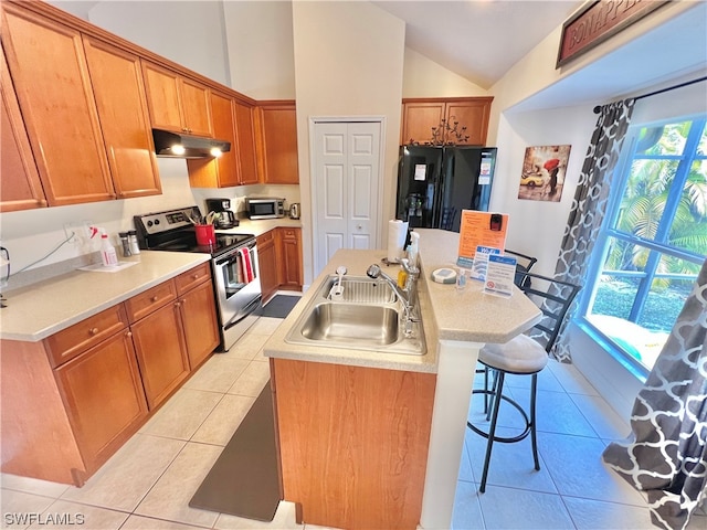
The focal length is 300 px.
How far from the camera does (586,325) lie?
8.22ft

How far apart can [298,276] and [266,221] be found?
2.74 feet

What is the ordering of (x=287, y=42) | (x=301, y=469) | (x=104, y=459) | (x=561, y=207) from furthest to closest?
(x=287, y=42)
(x=561, y=207)
(x=104, y=459)
(x=301, y=469)

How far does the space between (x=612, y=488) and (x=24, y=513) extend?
9.69 feet

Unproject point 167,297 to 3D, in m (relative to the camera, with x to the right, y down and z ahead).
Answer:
(-1.26, 0.22, 2.02)

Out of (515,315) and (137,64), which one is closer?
(515,315)

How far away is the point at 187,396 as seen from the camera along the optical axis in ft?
7.16

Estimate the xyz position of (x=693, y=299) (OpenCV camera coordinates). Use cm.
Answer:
(159, 16, 139)

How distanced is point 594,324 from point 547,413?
0.92 m

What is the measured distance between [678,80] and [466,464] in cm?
254

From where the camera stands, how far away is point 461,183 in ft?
10.4

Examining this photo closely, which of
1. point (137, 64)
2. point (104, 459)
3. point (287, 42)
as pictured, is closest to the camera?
point (104, 459)

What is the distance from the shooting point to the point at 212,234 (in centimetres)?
269

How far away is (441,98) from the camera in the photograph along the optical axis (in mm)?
3494

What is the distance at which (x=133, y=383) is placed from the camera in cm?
179

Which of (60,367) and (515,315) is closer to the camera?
(515,315)

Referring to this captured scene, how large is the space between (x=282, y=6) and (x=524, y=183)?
3.47 m

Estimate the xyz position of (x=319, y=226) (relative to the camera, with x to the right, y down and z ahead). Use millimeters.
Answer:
(-427, -482, 3771)

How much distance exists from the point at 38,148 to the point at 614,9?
295 centimetres

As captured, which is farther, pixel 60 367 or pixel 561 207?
pixel 561 207

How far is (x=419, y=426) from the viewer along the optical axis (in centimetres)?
116

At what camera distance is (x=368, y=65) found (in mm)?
3225

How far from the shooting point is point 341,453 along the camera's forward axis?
124 centimetres
